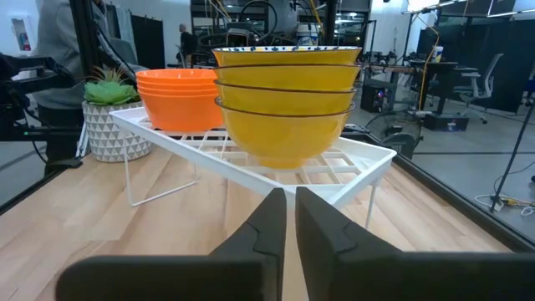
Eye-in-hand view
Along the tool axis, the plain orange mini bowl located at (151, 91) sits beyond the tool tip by 20.6 cm.
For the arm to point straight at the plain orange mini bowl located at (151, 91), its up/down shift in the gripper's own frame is 1.4 cm up.
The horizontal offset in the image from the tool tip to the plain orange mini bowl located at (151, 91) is 13.5 cm left.
